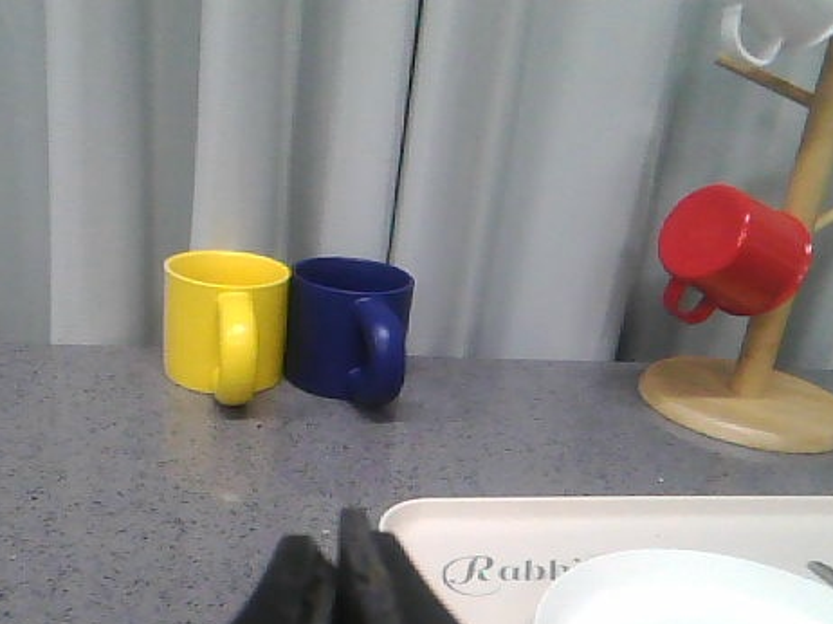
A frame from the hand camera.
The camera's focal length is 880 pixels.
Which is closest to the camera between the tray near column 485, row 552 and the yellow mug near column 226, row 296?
The tray
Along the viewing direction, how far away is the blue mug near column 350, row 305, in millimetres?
589 mm
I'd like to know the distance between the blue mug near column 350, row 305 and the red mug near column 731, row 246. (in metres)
0.242 m
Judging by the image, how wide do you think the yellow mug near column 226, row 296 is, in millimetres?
82 mm
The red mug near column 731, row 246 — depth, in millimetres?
556 mm
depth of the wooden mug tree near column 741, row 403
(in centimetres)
65.6 cm
